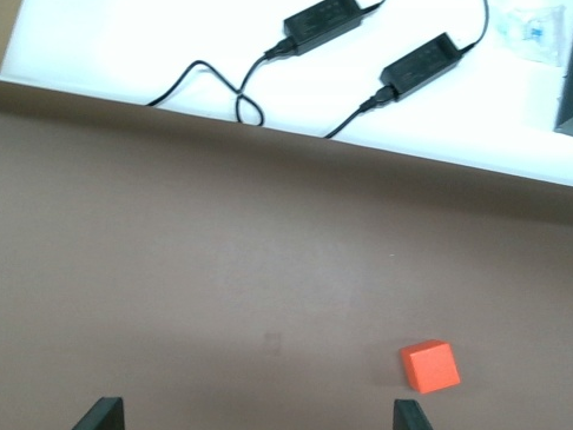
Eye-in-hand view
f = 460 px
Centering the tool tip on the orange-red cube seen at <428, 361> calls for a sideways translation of 0.174 metres right.
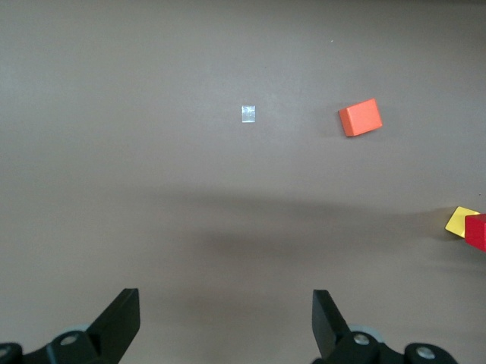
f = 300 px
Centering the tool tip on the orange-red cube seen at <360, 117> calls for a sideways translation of 0.199 metres right.
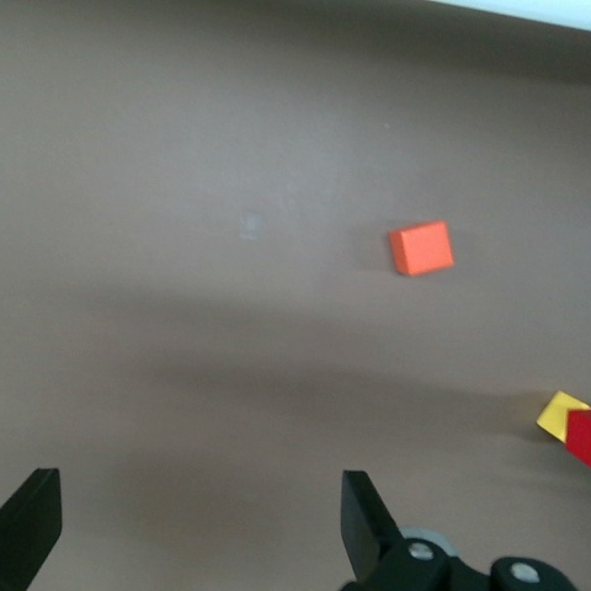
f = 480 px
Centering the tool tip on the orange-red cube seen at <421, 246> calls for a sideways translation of 0.214 metres right.
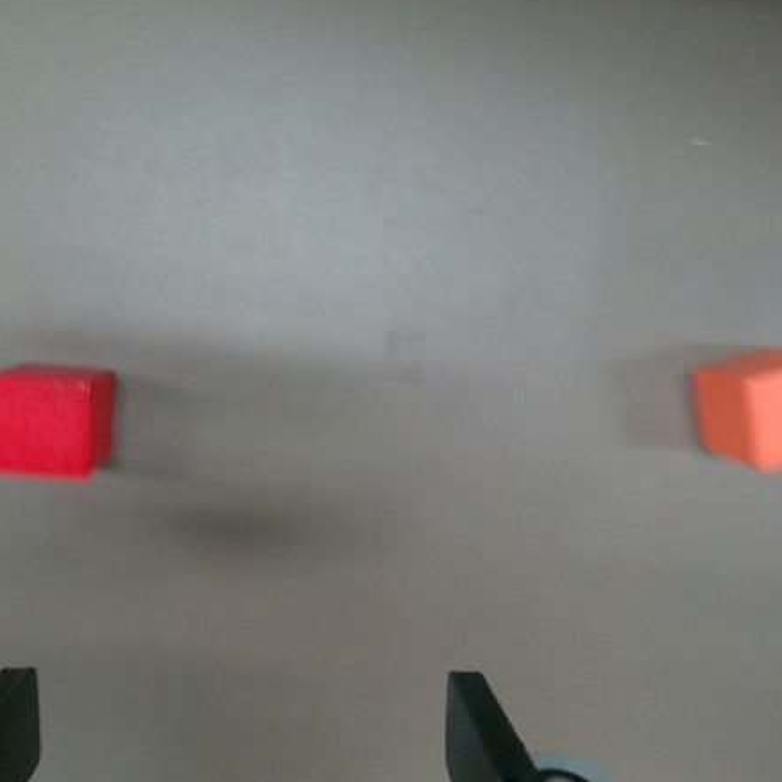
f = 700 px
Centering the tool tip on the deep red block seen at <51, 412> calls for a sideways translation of 0.106 metres left.
